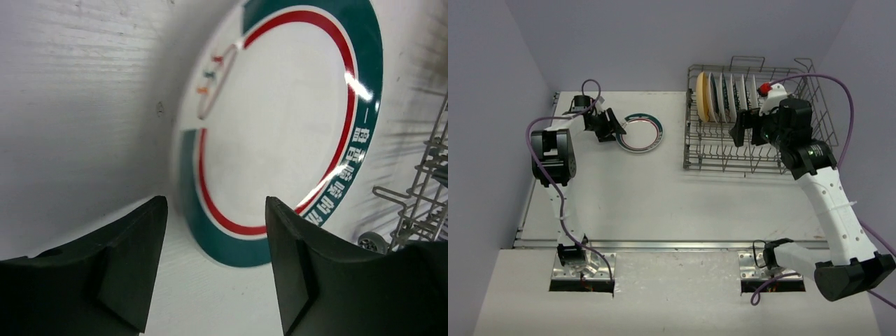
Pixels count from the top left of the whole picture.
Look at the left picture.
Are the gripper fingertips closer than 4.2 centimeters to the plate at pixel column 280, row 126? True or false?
False

